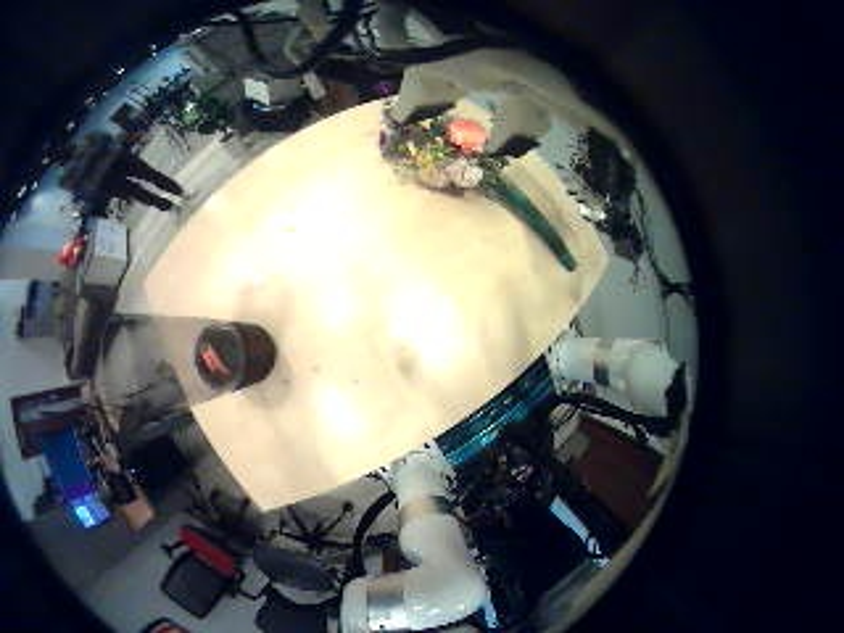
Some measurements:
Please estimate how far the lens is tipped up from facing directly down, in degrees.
16°

